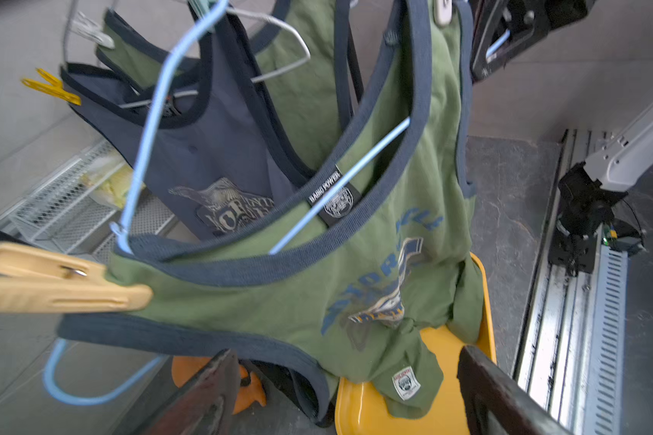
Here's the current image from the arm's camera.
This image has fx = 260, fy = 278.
the orange-tan clothespin @ (49, 282) separation from fingertips	5.3 inches
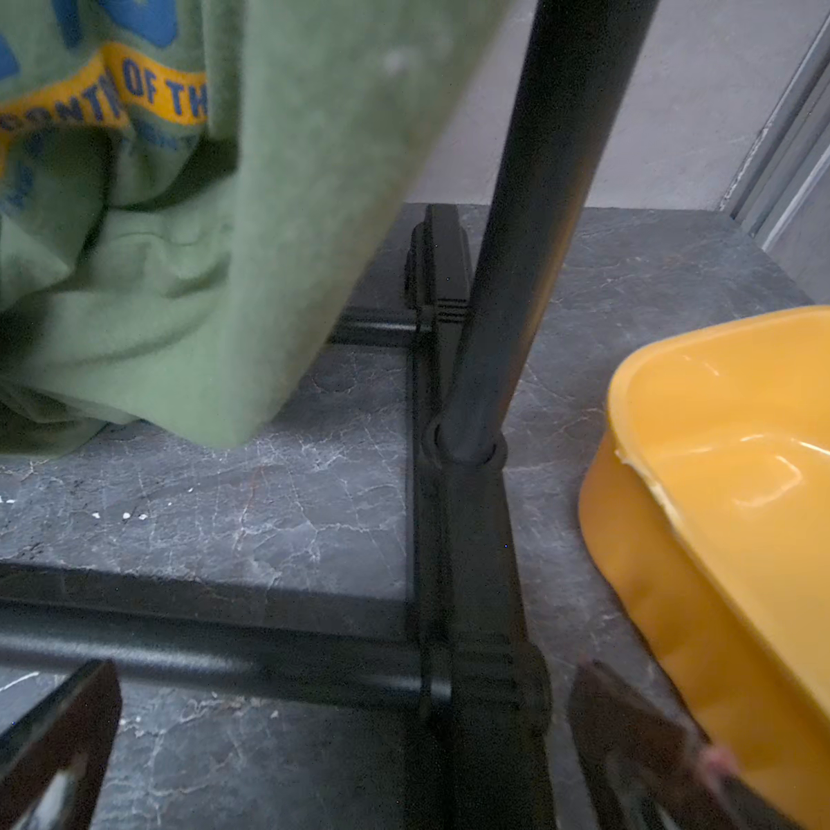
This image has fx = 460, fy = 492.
the small yellow bin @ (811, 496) separation from fingertips	9.2 inches
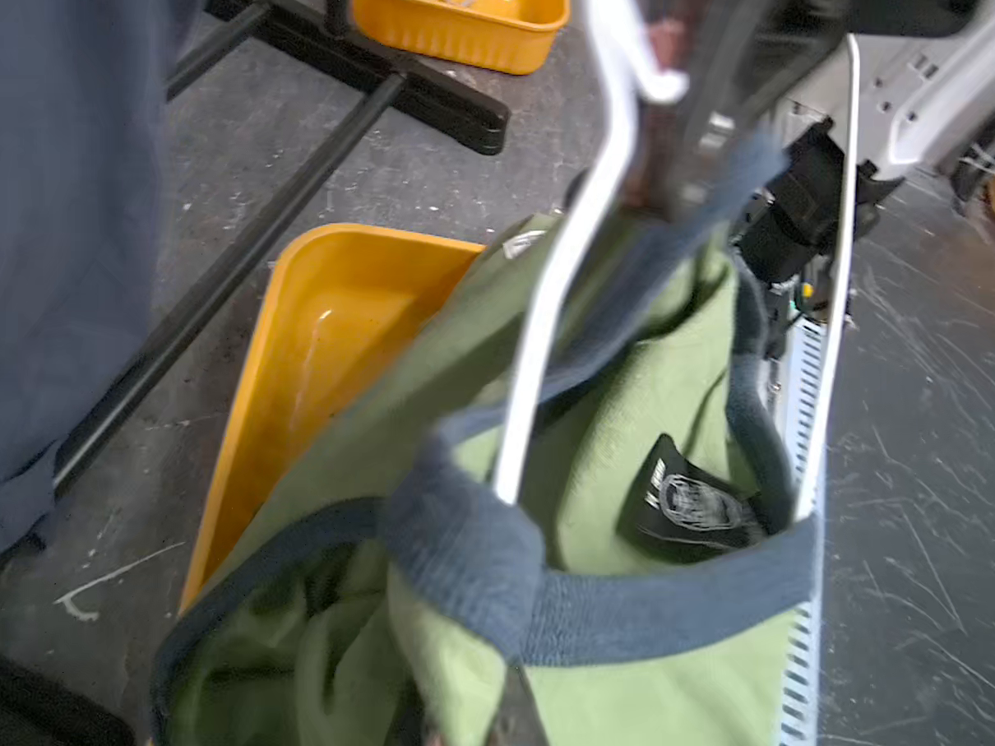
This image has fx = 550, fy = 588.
the small bin @ (358, 286) separation from fingertips	14.3 inches
